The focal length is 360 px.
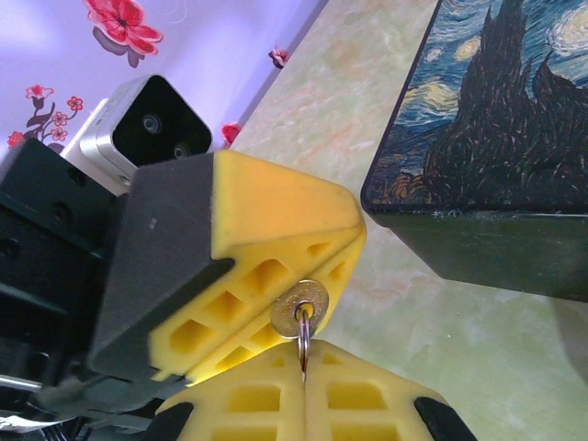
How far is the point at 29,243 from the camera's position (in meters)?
0.09

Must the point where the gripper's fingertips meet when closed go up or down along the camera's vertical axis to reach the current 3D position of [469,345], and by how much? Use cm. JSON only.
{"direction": "down", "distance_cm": 3.2}

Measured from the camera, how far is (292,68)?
58.0 cm

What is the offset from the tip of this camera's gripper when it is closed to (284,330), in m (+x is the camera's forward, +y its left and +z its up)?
(0.002, 0.005, 0.008)

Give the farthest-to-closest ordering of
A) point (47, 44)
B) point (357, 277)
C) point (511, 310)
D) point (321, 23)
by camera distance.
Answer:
1. point (321, 23)
2. point (47, 44)
3. point (357, 277)
4. point (511, 310)

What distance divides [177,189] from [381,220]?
0.11 m

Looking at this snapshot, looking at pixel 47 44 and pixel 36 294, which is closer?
pixel 36 294

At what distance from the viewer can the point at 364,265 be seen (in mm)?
271

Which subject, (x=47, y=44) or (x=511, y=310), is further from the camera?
(x=47, y=44)

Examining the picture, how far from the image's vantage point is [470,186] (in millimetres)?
142

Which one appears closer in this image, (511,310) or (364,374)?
(364,374)

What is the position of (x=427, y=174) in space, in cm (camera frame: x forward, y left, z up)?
(16.1, -5.9, 2.1)

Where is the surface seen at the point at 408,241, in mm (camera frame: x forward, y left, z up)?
(185, -58, -10)

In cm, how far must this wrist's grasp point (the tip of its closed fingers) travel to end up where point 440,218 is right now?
8.8

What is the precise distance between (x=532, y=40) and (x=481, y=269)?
109 mm

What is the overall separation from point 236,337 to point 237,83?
0.64m

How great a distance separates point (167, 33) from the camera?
1.891 feet

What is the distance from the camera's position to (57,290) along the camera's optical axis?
0.09 metres

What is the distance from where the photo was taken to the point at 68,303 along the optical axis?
95mm

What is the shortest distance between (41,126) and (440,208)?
22.73 inches

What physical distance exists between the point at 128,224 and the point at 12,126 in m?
0.55

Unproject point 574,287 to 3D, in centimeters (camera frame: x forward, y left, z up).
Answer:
(15.8, -12.4, -2.9)

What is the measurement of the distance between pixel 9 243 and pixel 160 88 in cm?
8.9

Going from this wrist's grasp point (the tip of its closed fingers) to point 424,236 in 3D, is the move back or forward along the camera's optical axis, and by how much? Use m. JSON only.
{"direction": "forward", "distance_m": 0.078}

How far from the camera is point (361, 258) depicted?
277 millimetres

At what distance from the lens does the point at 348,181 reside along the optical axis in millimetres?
335

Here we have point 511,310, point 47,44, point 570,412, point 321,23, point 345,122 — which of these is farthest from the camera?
point 321,23
